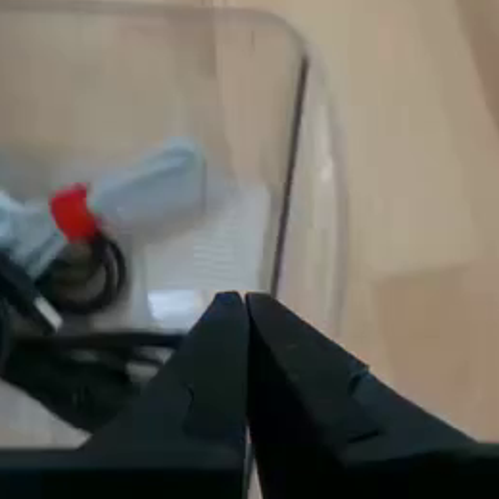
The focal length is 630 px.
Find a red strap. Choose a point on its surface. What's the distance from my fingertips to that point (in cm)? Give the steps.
Where the fingertips would meet: at (250, 316), depth ≈ 10.9 cm
Red strap: at (68, 204), depth ≈ 24.3 cm
Forward = object depth − fingertip depth = 24.3 − 10.9 = 13.4 cm
Right of the fingertips ≈ -5.8 cm
Down from the fingertips ≈ -2.1 cm
Distance = √(forward² + right² + down²) = √(13.4² + (-5.8)² + (-2.1)²) = 14.8 cm
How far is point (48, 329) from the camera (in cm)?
23.7
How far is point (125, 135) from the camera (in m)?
0.290
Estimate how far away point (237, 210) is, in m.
0.268
